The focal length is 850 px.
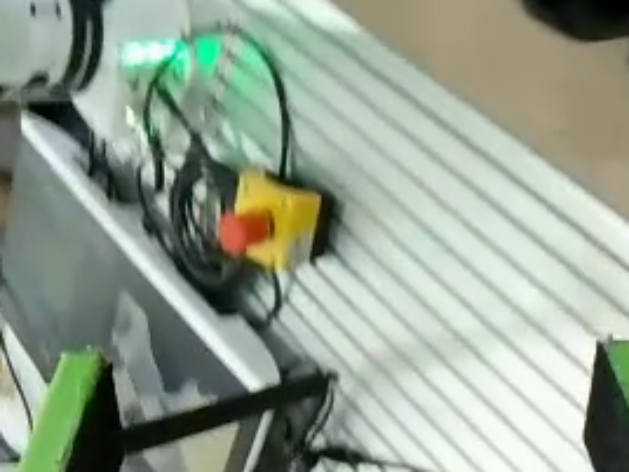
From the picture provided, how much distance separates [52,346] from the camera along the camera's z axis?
3.905 feet

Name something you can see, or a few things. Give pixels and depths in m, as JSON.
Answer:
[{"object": "red emergency button", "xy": [249, 233], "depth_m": 0.759}]

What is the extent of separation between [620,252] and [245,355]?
42.2cm

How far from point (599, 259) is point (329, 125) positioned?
0.301m

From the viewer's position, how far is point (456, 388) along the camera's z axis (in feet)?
2.371

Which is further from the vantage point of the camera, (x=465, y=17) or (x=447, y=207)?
(x=447, y=207)

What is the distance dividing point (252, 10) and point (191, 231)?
25.5cm

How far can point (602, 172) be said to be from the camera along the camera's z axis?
447mm

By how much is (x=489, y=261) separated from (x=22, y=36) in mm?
508

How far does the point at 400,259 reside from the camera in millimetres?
754

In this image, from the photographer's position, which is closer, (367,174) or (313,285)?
(367,174)

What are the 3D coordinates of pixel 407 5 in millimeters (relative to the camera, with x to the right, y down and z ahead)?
(60, -148, 534)

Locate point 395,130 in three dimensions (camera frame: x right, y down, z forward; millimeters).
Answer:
(71, -92, 738)

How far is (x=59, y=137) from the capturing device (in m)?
1.138

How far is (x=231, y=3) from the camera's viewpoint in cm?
88.6

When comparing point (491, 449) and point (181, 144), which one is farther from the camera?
point (181, 144)

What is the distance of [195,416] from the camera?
679 millimetres

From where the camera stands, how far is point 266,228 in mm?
773
